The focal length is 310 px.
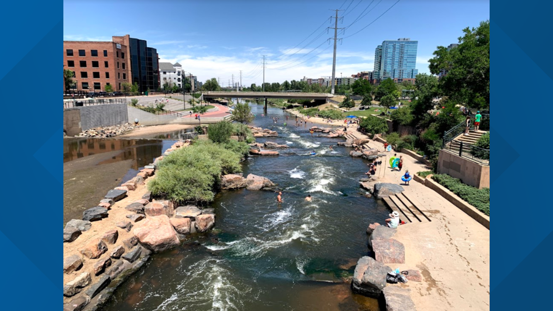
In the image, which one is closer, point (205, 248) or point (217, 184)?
point (205, 248)

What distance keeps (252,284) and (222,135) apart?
21650 millimetres

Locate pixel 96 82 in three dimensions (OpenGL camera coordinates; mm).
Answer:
(-42406, 17168, -72562)

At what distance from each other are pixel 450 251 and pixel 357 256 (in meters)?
3.86

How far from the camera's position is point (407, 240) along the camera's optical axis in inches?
558

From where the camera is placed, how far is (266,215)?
18.4 metres

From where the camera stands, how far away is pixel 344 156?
35.8 metres

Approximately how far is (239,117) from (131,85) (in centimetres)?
4291

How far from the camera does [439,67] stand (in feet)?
95.0

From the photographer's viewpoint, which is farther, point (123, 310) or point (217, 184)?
point (217, 184)

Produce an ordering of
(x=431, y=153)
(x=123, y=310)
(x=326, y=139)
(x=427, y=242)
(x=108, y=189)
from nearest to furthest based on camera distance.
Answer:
1. (x=123, y=310)
2. (x=427, y=242)
3. (x=108, y=189)
4. (x=431, y=153)
5. (x=326, y=139)

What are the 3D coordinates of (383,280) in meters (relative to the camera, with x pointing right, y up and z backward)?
(3.90, -4.55, -11.17)

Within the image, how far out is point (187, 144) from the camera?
104ft

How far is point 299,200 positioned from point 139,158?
16835mm

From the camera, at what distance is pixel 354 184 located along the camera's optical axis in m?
24.7

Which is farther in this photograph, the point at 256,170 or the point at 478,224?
the point at 256,170

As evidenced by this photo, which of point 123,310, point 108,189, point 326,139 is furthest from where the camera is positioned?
point 326,139

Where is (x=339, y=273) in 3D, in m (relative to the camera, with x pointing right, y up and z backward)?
(2.61, -4.90, -12.77)

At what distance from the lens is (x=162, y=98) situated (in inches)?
2960

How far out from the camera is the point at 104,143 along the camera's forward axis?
3638 centimetres

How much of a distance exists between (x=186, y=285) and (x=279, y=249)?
15.0 feet

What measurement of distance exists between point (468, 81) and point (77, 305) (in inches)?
1120

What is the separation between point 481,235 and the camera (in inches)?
564
